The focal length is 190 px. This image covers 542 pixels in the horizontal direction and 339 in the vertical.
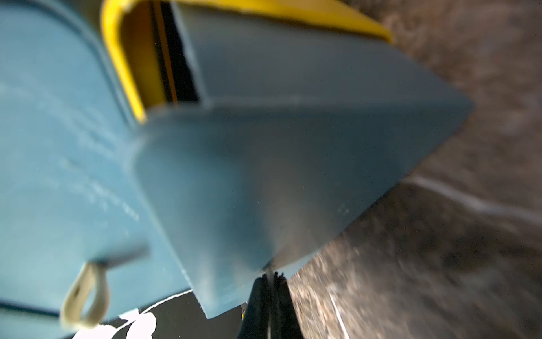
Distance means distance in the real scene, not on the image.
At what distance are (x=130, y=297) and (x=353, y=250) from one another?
5.75 inches

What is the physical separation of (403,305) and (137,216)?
0.348 ft

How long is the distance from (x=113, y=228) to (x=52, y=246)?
0.019m

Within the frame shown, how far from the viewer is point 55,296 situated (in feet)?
0.294

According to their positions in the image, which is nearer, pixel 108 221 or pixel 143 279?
pixel 108 221

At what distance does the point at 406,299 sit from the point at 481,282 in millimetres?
28

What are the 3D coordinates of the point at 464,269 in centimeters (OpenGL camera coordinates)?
(5.7, -2.6, -5.5)

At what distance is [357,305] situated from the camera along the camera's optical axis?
9.9 cm

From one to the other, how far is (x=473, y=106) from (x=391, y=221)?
0.042 meters

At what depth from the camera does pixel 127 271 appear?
0.098 metres

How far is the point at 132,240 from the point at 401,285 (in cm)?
10.9

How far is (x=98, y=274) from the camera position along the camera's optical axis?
80mm

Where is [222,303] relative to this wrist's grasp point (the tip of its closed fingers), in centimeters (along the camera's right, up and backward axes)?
(-3.3, -3.3, -3.7)

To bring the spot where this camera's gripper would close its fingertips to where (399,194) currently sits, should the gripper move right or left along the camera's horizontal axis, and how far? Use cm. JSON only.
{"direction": "right", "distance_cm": 4.7}

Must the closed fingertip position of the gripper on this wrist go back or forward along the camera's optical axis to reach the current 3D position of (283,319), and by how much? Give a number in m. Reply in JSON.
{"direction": "back", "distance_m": 0.031}

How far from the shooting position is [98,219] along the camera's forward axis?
0.062 meters

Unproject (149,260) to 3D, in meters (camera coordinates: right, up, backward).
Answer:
(-0.062, -0.042, -0.098)

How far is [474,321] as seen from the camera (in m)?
0.055

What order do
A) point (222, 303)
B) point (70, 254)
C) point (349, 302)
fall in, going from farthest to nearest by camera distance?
point (222, 303)
point (349, 302)
point (70, 254)

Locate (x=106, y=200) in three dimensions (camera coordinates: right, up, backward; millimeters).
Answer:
(-49, -7, -57)

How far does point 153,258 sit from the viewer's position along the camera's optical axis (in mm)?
98

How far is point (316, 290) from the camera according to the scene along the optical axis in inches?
5.30

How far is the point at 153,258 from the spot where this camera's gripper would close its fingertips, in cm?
6.1

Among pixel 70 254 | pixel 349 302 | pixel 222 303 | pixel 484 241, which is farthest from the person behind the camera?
pixel 222 303

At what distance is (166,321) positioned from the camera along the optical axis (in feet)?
1.610

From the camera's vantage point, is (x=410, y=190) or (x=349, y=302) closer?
(x=410, y=190)

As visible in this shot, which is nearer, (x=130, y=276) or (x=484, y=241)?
(x=484, y=241)
